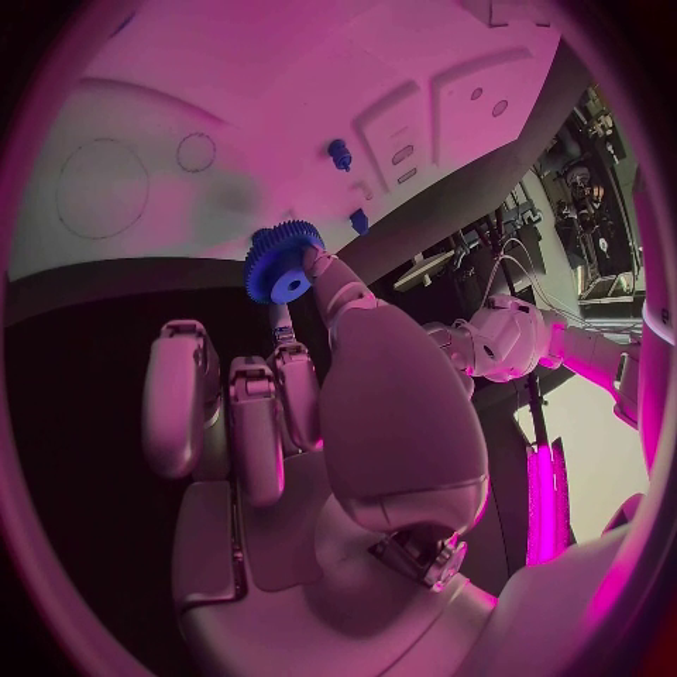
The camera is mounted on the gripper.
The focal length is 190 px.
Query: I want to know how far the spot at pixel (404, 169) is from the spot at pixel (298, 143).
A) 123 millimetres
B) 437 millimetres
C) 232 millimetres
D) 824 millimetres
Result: A)
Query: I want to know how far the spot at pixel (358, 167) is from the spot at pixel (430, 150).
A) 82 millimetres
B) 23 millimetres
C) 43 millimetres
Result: A)
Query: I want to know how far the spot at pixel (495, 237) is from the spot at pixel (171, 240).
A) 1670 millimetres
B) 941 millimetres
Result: B)
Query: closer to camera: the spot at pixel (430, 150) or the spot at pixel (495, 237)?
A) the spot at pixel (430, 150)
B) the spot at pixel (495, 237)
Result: A)
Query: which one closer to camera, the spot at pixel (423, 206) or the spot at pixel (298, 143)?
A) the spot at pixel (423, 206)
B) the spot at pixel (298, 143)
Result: B)
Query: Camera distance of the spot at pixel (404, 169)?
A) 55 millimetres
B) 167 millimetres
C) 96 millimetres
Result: B)
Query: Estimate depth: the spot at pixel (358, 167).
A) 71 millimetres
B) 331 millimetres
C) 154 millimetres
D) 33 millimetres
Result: C)
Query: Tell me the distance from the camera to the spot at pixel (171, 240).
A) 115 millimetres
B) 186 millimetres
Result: A)
